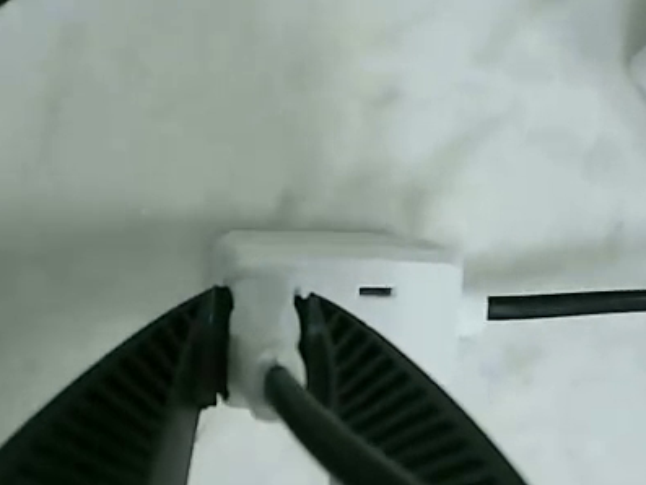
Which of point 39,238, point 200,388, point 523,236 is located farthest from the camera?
point 523,236

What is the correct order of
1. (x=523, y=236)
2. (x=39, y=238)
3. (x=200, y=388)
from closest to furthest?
(x=200, y=388) → (x=39, y=238) → (x=523, y=236)

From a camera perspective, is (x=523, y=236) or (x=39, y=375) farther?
(x=523, y=236)

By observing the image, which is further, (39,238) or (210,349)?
(39,238)

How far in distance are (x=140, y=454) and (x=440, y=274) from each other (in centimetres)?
7.0

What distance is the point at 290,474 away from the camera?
6.28 inches

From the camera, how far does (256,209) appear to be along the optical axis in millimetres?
158

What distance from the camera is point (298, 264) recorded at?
13.6cm

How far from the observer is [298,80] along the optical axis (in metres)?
0.16

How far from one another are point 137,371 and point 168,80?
0.230ft

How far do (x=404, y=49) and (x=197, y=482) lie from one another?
0.10m

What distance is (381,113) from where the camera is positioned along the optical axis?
0.535 ft

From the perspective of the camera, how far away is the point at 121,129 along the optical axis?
0.499 ft

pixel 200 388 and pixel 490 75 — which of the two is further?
pixel 490 75

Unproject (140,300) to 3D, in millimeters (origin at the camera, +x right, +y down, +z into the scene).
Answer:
(-38, 12, 153)

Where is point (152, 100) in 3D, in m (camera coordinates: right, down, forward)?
(-0.036, -0.030, 0.153)

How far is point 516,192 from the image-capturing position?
0.17 meters

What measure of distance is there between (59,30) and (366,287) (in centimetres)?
8.2

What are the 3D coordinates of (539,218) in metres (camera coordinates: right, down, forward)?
(0.050, -0.005, 0.171)

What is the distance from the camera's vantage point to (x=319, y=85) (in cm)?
16.0

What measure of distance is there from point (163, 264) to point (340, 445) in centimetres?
7.6

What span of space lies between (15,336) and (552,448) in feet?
0.40

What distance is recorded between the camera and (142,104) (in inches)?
6.02
